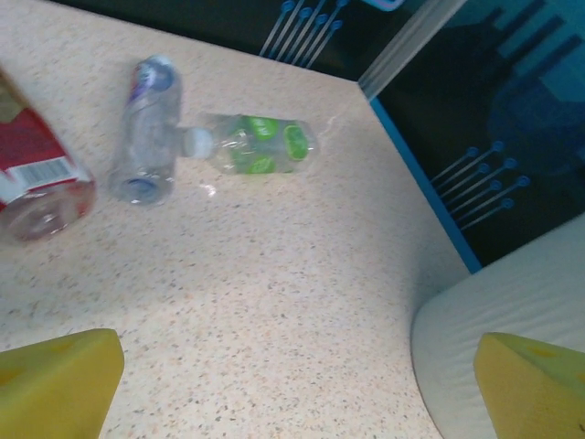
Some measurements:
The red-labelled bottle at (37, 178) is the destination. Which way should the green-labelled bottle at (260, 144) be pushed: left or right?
left
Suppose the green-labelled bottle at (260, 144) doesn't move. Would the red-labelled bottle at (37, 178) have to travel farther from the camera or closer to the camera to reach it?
farther
